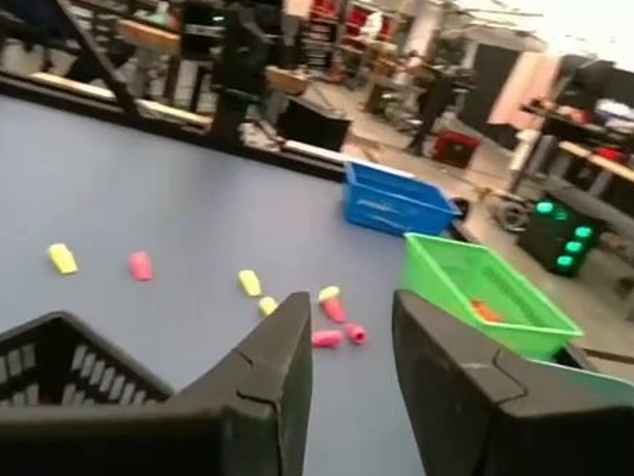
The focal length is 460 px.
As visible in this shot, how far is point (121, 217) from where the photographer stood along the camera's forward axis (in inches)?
16.48

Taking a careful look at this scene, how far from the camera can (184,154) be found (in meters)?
0.65

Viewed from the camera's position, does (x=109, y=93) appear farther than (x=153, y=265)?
Yes

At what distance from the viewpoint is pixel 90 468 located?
1.41 inches

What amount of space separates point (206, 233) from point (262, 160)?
316 mm

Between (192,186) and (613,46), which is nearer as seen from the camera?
(192,186)

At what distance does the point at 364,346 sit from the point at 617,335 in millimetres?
2663

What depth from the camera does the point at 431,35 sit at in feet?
13.03

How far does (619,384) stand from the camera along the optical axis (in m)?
0.34

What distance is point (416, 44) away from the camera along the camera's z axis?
401.2 cm

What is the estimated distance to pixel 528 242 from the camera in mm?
3380

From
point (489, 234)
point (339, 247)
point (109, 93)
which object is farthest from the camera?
point (489, 234)

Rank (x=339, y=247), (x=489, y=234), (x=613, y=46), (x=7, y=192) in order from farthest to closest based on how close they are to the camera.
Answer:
(x=613, y=46) > (x=489, y=234) > (x=339, y=247) > (x=7, y=192)

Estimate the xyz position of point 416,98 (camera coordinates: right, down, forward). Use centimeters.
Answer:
(88.6, -124.4, 409.7)

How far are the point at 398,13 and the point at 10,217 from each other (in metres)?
4.21

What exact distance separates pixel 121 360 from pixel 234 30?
1.368 ft

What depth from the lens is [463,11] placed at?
3874 millimetres

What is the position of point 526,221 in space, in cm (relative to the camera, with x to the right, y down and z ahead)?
(157.4, -12.1, 344.9)

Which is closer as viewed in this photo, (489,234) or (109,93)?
(109,93)

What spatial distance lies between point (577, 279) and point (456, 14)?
238.3cm

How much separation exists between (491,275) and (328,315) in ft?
0.71

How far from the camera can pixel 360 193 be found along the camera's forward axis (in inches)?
24.20

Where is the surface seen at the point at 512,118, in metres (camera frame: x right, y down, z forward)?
(1.635, -1.000, 3.838)
